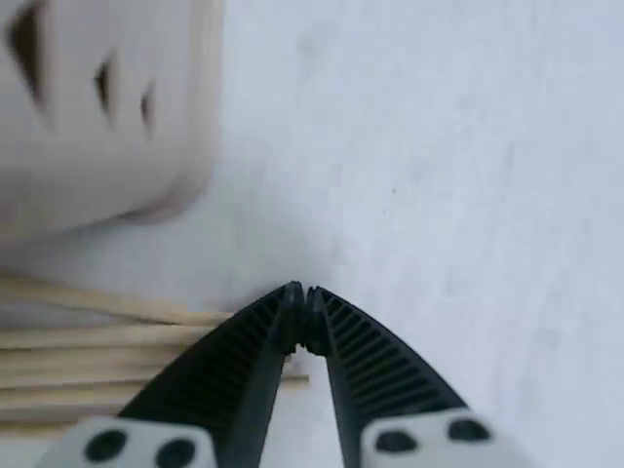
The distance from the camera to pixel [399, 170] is 14.9 cm.
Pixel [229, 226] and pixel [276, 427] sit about 7.3 cm from each other.
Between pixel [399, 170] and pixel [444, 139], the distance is 1.8 cm.
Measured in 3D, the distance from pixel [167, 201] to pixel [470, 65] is 10.9 cm.
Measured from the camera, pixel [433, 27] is 14.4 cm away.
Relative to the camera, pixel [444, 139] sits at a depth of 14.8 cm.
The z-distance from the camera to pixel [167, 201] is 14.6 cm.
